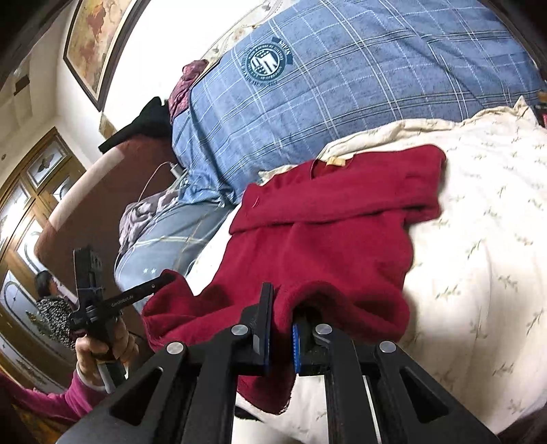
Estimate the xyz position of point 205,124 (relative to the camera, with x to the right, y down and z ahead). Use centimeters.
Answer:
(-23.0, -34.8, 58.7)

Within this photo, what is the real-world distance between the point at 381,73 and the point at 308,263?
15.55 inches

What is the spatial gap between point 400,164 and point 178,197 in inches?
25.64

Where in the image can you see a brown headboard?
[85,204]

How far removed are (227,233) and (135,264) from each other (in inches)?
12.64

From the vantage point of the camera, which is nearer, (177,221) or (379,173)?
(379,173)

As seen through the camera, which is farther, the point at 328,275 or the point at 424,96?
the point at 424,96

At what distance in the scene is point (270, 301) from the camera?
0.098 metres

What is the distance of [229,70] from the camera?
446 mm

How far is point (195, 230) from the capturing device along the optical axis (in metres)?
0.604

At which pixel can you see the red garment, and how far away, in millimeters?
[321, 235], 255 millimeters

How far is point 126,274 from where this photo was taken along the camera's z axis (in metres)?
0.506

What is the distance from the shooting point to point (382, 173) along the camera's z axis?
23.1cm

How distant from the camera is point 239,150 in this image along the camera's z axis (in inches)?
22.32

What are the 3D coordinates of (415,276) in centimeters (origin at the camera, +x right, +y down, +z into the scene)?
(12.7, 4.1, 15.9)

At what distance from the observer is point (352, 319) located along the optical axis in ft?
0.347

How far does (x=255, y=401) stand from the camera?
8.8cm

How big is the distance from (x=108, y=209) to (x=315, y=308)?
861 millimetres

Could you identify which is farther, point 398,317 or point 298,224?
point 298,224
